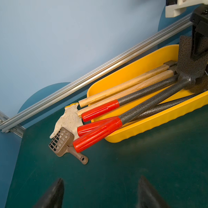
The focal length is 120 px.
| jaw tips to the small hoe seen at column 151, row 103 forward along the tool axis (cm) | 19.2 |
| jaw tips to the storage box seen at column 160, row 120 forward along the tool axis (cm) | 18.4 |
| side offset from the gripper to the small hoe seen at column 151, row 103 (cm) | 12.3 right |
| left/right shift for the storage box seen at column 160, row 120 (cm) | 15.0 right |
